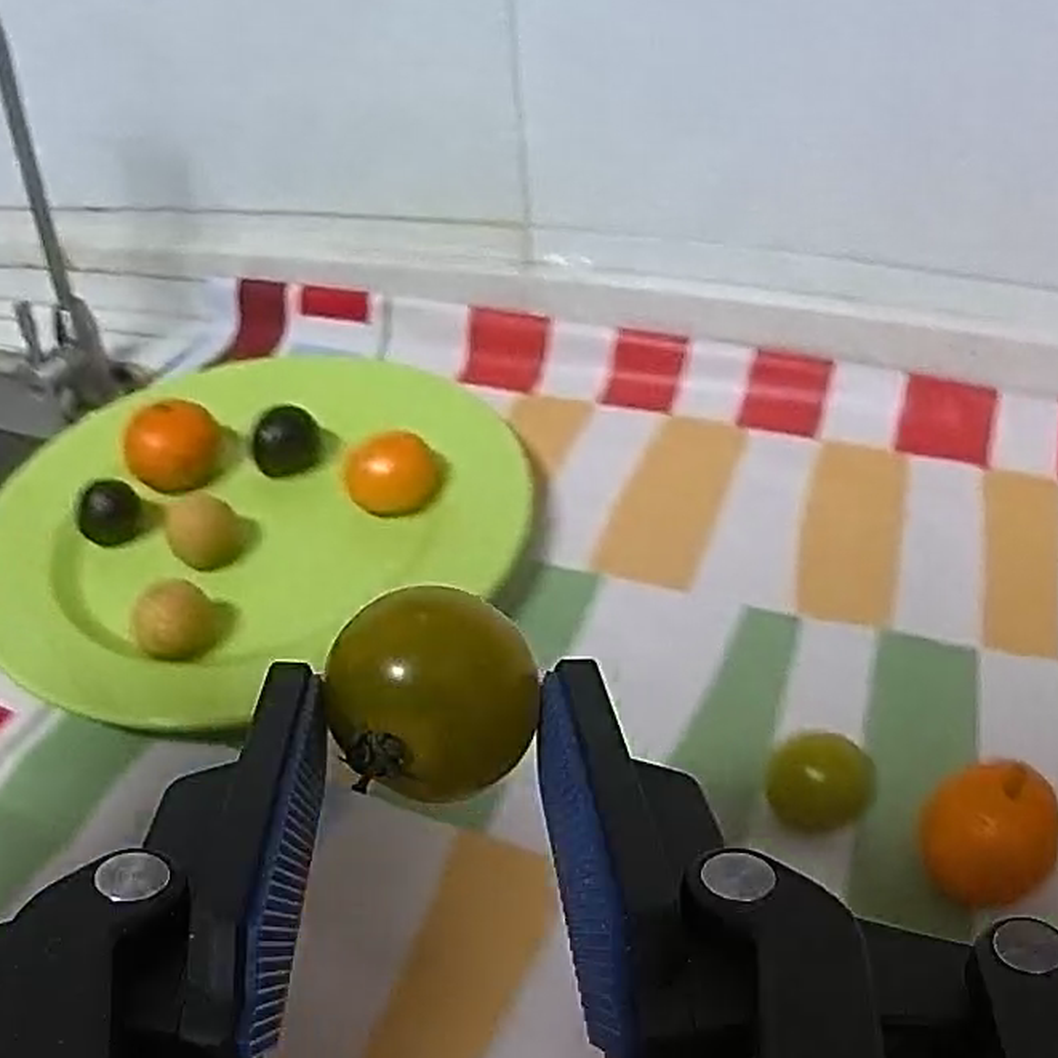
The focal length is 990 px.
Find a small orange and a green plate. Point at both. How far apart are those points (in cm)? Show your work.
Small orange: at (172, 440), depth ≈ 39.7 cm
Green plate: at (47, 593), depth ≈ 35.0 cm
Offset across the image ≈ 6.9 cm
Depth offset = 39.7 − 35.0 = 4.7 cm
Straight-line distance = √(offset across the image² + depth offset²) = √(6.9² + 4.7²) = 8.3 cm
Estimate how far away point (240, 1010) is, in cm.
6.8
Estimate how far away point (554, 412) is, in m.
0.442
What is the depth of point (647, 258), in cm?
45.1
